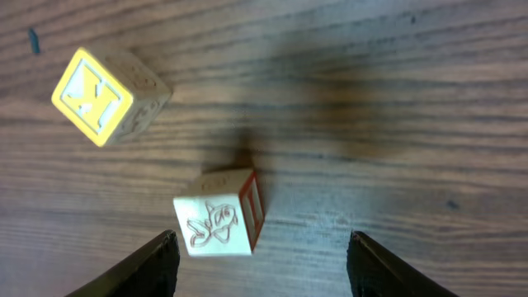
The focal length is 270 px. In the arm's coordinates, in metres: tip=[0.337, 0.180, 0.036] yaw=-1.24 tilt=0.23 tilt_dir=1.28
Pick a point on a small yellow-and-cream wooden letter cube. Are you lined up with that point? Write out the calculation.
Small yellow-and-cream wooden letter cube: at (110, 96)
Going straight down, the gripper lands at: (278, 191)
Offset right in the picture ≈ -0.063 m
Offset up in the picture ≈ 0.049 m
Picture right, in the arm's axes = (cos(yaw), sin(yaw)) = (cos(-1.24), sin(-1.24)) = (0.325, -0.946)
Picture up, in the arm's axes = (-sin(yaw), cos(yaw)) = (0.946, 0.325)
Move = offset right * picture right + offset up * picture up = -0.063 * (0.325, -0.946) + 0.049 * (0.946, 0.325) = (0.026, 0.076) m
New position = tip + move = (0.337, 0.180) + (0.026, 0.076) = (0.363, 0.256) m
Length of the move = sqrt(0.026^2 + 0.076^2) = 0.080 m
Lined up (within 0.02 m)? 0.080 >= 0.02, so no
